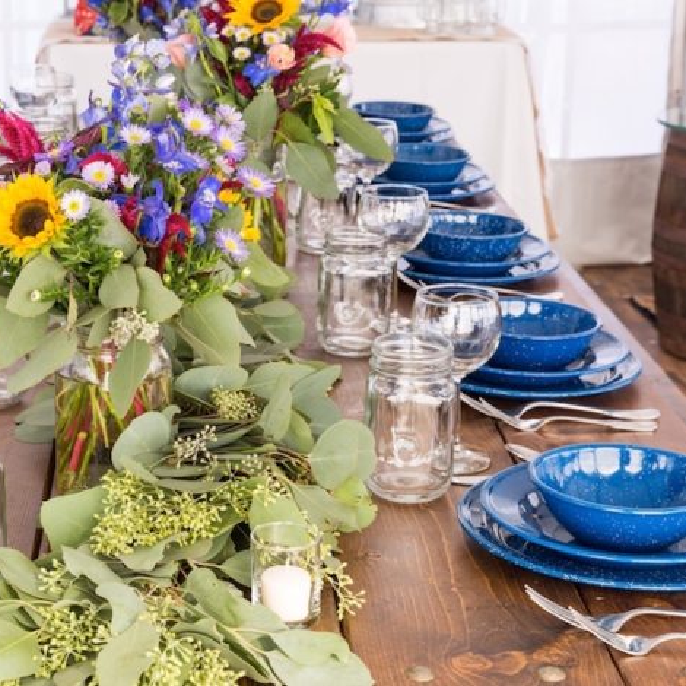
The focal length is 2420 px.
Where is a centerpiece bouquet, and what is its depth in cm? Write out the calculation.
Position in the image: (121, 256)
Endpoints: (91, 479), (139, 45)
Size in pixels = √((139 - 91)² + (479 - 45)²) = 437 px
True size ≈ 39.6 cm
Depth = focal length × true size / size in pixels = 2420 × 39.6 / 437 = 219.3 cm
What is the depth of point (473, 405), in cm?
257.7
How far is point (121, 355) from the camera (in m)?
2.213
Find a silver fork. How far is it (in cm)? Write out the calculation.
Position in the image: (553, 418)
Endpoints: (464, 403), (656, 429)
Size in pixels = √((656 - 464)² + (429 - 403)²) = 194 px
True size ≈ 20.3 cm
Depth = focal length × true size / size in pixels = 2420 × 20.3 / 194 = 253.2 cm
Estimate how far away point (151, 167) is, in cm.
220.9
